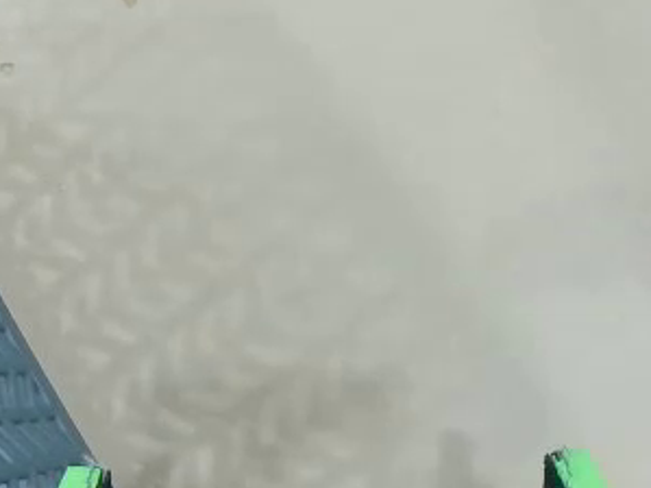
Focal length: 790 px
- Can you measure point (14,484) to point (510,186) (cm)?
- About 18 cm apart.
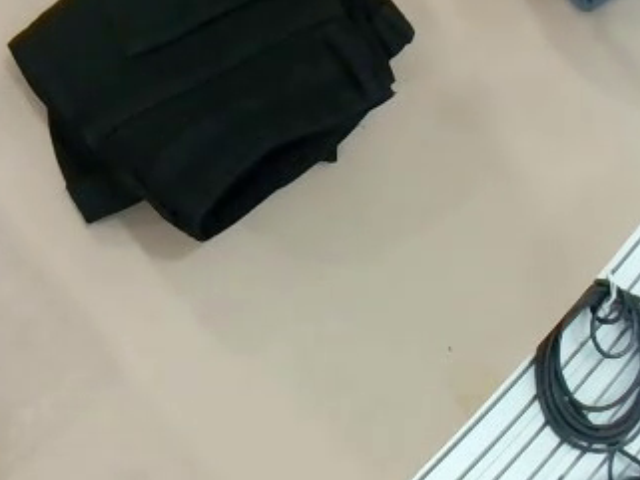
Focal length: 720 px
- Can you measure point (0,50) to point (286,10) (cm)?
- About 20 cm apart.
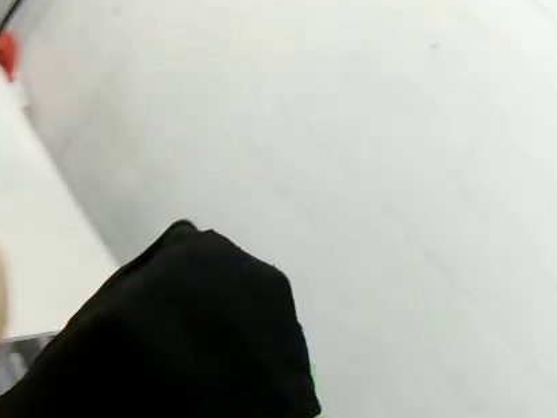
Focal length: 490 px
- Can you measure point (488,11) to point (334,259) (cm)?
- About 89 cm apart.
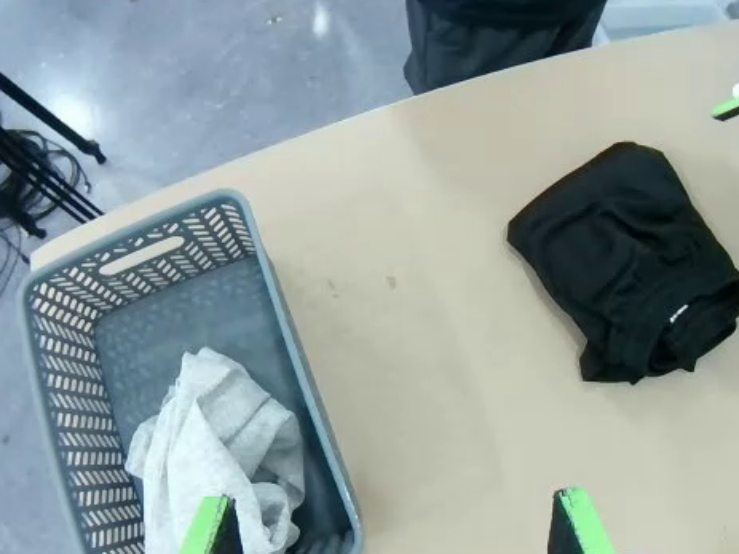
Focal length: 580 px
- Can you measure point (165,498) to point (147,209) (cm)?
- About 33 cm apart.
